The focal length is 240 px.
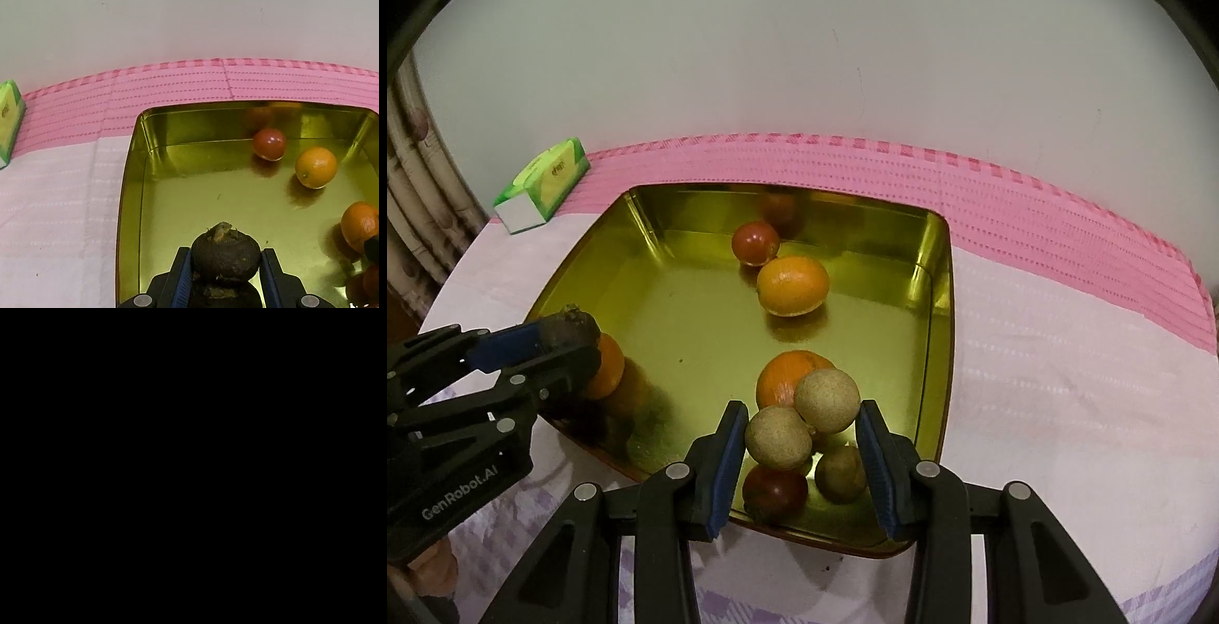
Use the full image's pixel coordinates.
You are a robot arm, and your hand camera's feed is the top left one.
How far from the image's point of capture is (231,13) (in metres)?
0.31

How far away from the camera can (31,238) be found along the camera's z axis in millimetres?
184

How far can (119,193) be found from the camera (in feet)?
0.68

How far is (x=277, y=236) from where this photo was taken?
0.553 ft

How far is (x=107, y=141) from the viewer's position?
0.26 meters

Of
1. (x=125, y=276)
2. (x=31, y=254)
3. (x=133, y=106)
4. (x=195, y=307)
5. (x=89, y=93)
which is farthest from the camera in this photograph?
(x=89, y=93)

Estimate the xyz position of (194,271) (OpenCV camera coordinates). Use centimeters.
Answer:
(0.1, 5.5, 10.6)

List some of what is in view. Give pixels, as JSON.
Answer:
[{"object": "desk", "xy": [6, 220]}]

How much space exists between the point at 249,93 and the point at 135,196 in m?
0.20

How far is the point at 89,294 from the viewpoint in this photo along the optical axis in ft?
0.49

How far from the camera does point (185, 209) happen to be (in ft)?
0.63

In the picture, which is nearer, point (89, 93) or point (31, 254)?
point (31, 254)

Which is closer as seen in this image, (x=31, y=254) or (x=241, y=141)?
(x=31, y=254)

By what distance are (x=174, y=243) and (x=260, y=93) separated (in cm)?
21.7

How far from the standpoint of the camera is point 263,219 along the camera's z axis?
179mm

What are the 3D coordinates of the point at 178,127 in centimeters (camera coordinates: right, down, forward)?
(-1.0, -2.4, 22.0)

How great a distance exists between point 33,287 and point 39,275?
1.3 cm

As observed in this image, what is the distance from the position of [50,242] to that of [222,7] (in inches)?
13.74
